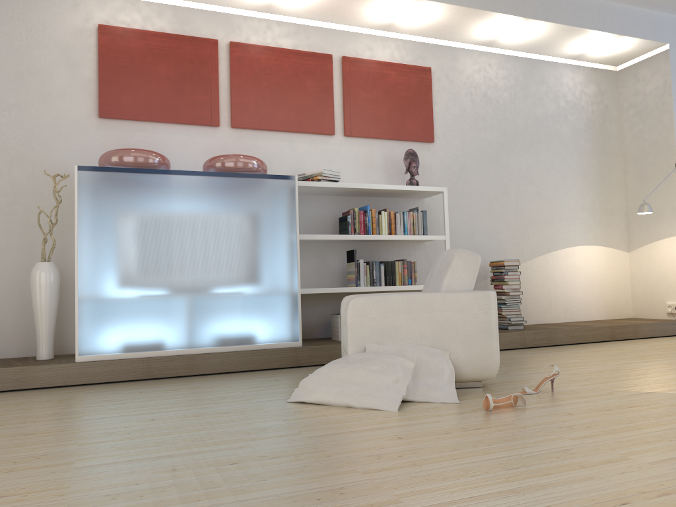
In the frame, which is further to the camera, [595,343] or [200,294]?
[595,343]

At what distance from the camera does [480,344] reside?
341 centimetres

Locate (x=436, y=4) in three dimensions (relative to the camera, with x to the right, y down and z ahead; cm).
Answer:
(92, -232, 547)

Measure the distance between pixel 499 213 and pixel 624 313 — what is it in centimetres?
210

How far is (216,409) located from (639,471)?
2.03 meters

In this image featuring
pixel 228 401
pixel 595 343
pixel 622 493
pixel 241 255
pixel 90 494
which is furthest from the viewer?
pixel 595 343

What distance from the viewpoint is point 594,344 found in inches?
223

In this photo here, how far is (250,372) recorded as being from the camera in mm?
4484

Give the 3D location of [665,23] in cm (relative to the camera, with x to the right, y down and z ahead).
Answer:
(365, -257, 653)

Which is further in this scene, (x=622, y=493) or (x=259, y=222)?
(x=259, y=222)

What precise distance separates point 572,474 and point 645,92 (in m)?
6.25

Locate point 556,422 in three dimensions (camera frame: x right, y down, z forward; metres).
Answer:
(0.97, 0.75, 2.59)

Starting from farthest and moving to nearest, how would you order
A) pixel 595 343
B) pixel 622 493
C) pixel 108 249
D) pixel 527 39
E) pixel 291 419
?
pixel 527 39 > pixel 595 343 > pixel 108 249 > pixel 291 419 > pixel 622 493

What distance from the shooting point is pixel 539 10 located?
5.86m

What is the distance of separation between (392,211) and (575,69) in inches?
129

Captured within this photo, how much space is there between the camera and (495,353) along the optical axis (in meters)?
3.43

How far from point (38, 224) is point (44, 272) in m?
0.39

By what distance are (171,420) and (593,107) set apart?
6.22 meters

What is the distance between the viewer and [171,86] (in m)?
5.11

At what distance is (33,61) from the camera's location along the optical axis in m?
4.74

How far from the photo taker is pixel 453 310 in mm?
3416

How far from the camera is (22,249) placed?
4620 millimetres

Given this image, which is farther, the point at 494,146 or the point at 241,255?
the point at 494,146
